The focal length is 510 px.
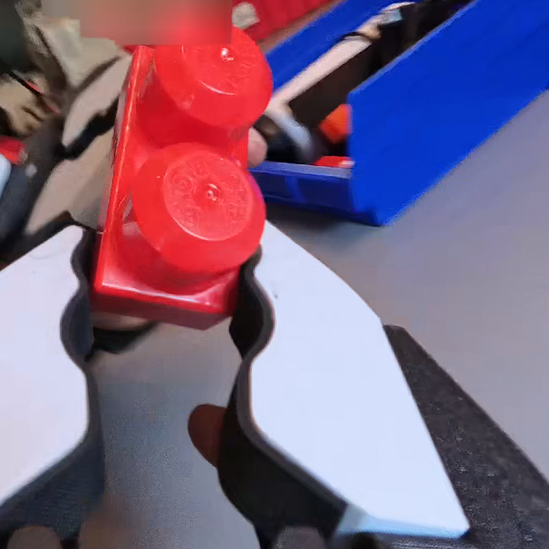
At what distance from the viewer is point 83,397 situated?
74mm

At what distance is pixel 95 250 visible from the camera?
112mm

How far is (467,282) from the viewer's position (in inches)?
12.12

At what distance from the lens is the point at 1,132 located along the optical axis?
154.09 inches

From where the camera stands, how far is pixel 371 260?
1.161 ft

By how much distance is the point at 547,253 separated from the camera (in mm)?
305

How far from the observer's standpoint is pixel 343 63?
46.4cm

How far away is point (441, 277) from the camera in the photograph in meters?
0.318
